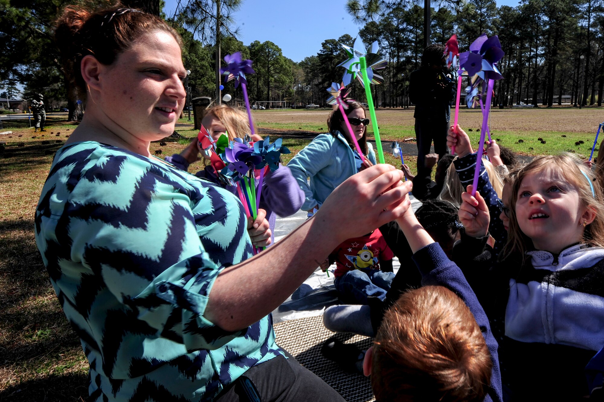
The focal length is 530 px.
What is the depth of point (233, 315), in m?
0.635
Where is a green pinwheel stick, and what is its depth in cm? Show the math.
Pixel: (371, 108)
Edge pixels: (361, 56), (381, 162)
Size in pixels = √((381 − 361)² + (162 − 56)²) = 108 px
Physical size ≈ 17.1 cm
Distance from the camera = focal length × physical size / size in pixels = 530 × 17.1 / 108 = 83.9 cm
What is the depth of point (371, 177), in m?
0.667
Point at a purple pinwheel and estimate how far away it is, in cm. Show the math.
Pixel: (483, 58)
Edge pixels: (471, 76), (492, 36)
Size in pixels = √((492 − 471)² + (76 − 36)²) = 45 px
Physical size ≈ 8.0 cm
Distance from the camera = focal length × physical size / size in pixels = 530 × 8.0 / 45 = 94.2 cm
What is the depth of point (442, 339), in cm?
72.8
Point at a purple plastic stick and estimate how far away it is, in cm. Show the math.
Pixel: (482, 136)
Edge pixels: (473, 195), (492, 79)
Size in pixels = √((492 − 473)² + (195 − 79)²) = 118 px
Physical size ≈ 21.1 cm
Distance from the camera = focal length × physical size / size in pixels = 530 × 21.1 / 118 = 94.8 cm
